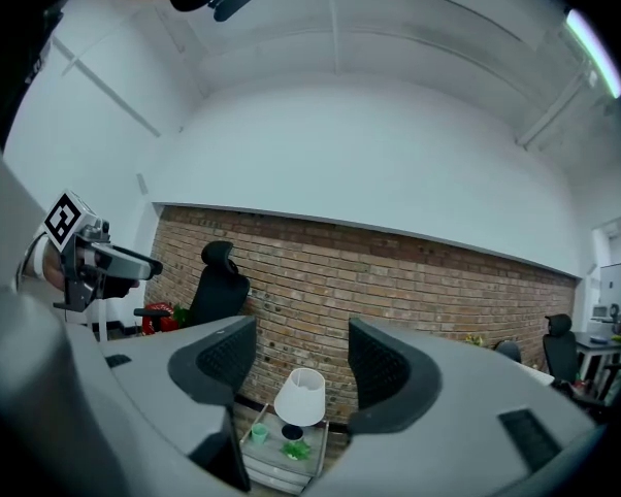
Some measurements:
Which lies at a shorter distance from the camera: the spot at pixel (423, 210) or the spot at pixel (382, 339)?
The spot at pixel (382, 339).

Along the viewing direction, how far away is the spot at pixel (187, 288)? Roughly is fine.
1053 mm.

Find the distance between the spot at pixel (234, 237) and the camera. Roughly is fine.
1070 mm.

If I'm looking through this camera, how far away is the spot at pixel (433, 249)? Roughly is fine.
880 mm.

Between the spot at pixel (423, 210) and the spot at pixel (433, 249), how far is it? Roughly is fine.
284 mm.

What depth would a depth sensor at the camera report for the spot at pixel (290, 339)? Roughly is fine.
904 mm.

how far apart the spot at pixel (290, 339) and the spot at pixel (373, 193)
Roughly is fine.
1022 mm.

